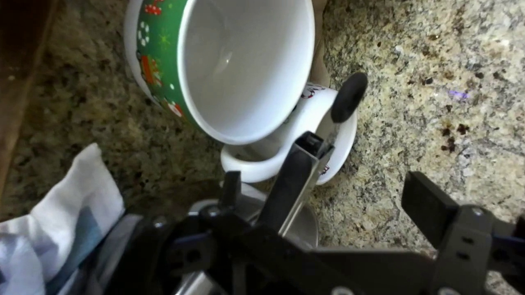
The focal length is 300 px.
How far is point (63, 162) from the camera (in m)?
0.203
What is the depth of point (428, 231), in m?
0.135
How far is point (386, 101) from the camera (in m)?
0.326
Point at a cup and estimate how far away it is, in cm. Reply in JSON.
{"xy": [219, 52], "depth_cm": 25.3}
